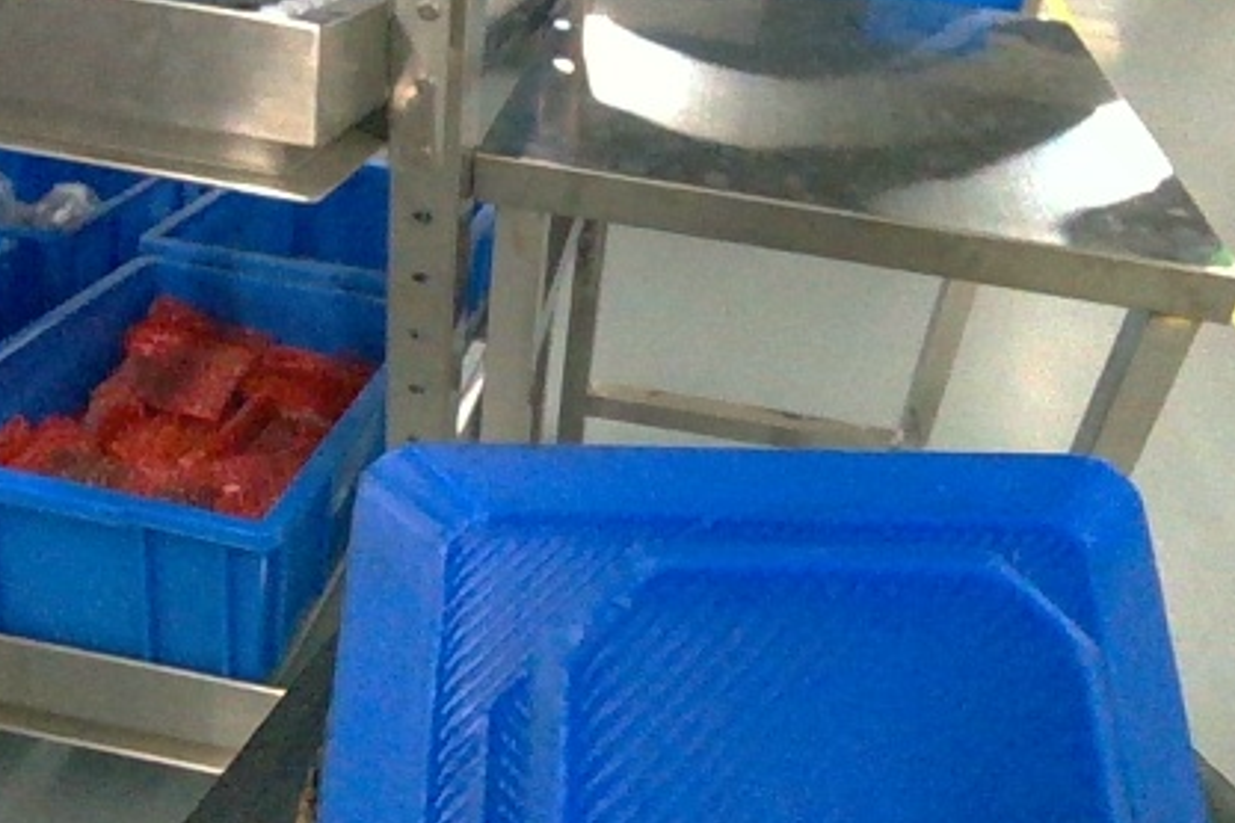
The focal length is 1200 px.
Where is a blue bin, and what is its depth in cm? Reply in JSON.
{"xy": [727, 747], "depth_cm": 6.5}
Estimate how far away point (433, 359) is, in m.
0.900
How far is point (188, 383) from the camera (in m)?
1.217
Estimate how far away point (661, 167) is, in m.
0.866
